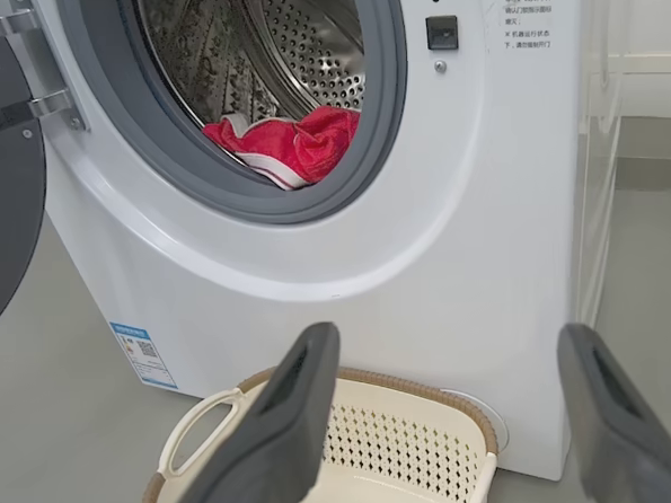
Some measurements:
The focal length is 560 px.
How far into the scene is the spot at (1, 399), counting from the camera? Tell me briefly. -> 37.1 in from the camera.
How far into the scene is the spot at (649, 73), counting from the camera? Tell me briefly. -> 46.3 in from the camera.
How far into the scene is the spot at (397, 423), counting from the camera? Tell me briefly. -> 23.3 in from the camera.
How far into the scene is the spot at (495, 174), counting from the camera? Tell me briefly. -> 16.0 in from the camera.
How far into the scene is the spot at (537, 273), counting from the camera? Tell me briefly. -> 17.0 in from the camera.
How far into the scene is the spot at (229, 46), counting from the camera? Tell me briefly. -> 34.4 in from the camera.
